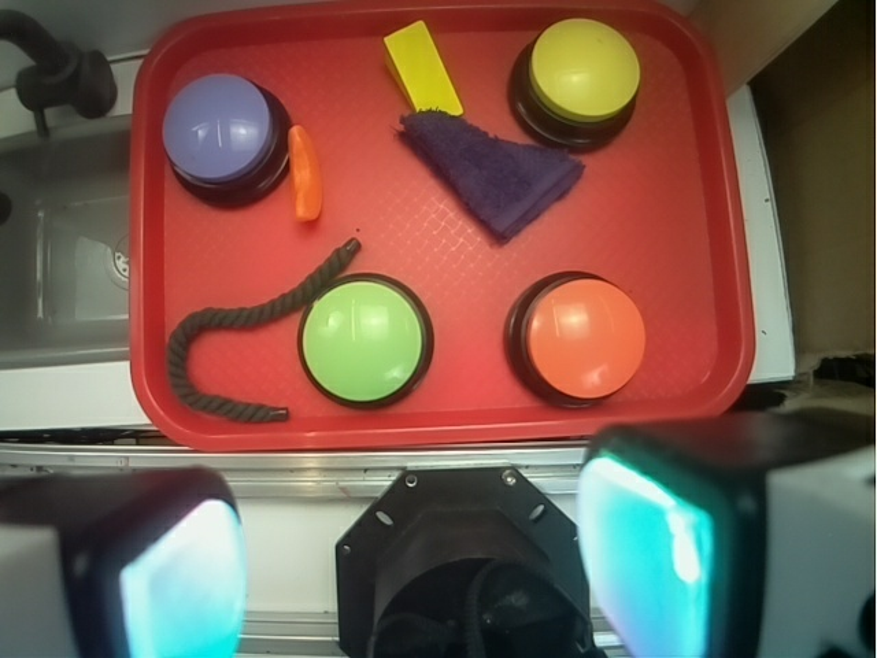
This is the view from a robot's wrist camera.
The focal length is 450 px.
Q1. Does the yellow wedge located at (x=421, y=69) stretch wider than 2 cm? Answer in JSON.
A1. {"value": true}

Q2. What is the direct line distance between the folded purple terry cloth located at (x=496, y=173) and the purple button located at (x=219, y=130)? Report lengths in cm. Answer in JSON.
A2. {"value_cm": 18}

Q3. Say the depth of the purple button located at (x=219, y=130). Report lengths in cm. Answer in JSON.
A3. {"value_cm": 28}

